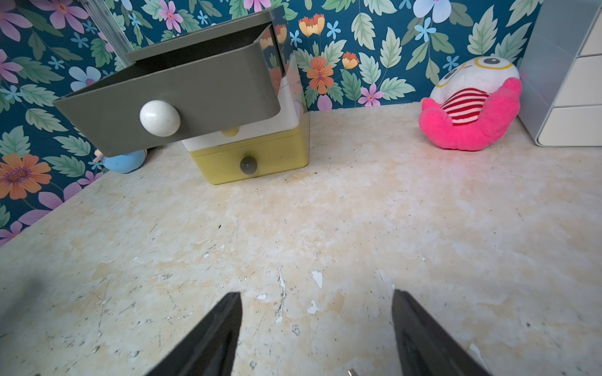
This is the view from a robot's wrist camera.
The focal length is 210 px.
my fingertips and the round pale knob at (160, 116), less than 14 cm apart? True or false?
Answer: false
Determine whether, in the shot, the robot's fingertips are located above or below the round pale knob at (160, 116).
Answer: The robot's fingertips appear below the round pale knob at (160, 116) in the shot.
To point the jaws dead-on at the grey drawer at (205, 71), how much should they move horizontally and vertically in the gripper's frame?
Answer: You'd move 9.0 cm left and 8.8 cm up.
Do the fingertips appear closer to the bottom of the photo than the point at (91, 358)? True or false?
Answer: False.
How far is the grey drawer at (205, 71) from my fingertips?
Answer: 18.3 cm away.
